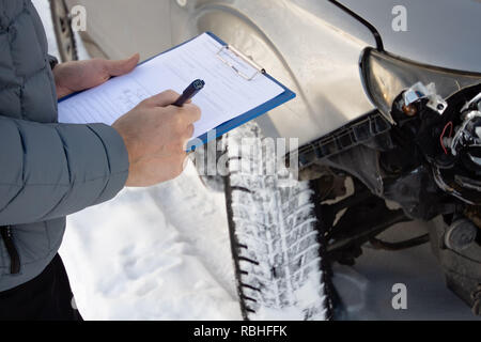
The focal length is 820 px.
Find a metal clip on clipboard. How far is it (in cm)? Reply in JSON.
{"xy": [244, 59], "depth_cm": 117.9}
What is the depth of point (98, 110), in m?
1.123
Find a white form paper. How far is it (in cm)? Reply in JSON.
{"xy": [176, 78], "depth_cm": 116.9}
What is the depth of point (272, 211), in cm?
143.6
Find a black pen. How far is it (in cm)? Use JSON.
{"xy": [189, 92], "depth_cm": 103.8}
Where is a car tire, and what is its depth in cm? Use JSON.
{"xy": [275, 241], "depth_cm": 146.5}
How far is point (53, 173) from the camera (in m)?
0.946
